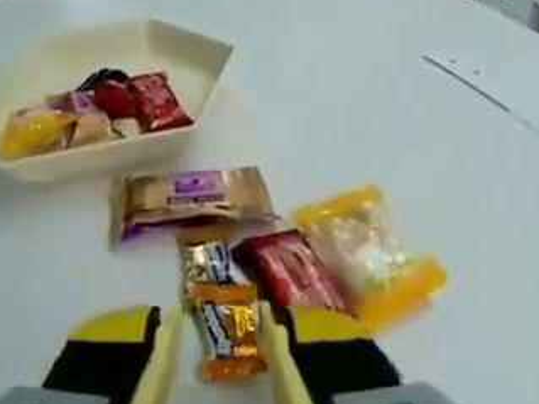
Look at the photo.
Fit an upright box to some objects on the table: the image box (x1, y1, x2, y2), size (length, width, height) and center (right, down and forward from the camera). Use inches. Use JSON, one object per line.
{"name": "brown purple snack packet", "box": [110, 167, 275, 242], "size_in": [3.2, 1.1, 0.8], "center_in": [-1.6, 0.1, 7.0]}

